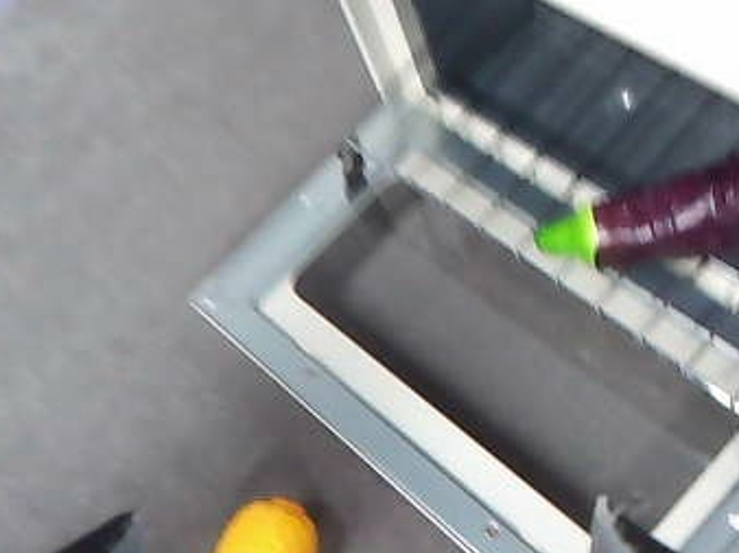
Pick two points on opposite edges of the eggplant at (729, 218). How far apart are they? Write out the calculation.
Actual span ≈ 3.6 cm
Edges: (719, 162), (735, 250)
Span in the image = √((735 - 719)² + (250 - 162)²) = 89 px
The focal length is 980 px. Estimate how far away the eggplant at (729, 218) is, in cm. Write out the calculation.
Distance = focal length · actual span / span in the image = 980 · 3.6 / 89 = 39.6 cm
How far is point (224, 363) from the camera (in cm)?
55.3
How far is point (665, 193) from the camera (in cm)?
39.9
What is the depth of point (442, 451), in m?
0.454
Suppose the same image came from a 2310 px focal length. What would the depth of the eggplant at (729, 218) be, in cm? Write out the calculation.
Distance = focal length · actual span / span in the image = 2310 · 3.6 / 89 = 93.4 cm
